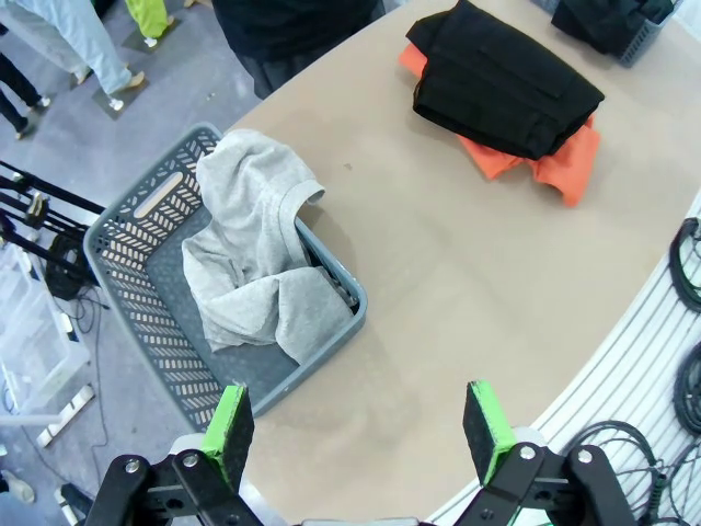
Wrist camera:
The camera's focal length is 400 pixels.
From the lens, point (125, 263) is about 48.4 centimetres away.
Between point (163, 137) and point (125, 263), the distance is 144.8 centimetres.
The depth of point (163, 137) is 167.1 centimetres.
Between point (408, 456) and point (60, 446), the object deeper in the scene is point (60, 446).
Checking point (242, 69) against point (443, 278), the farther from the camera turns out to be point (242, 69).
Point (648, 37) has a depth from the camera of 43.0 centimetres.
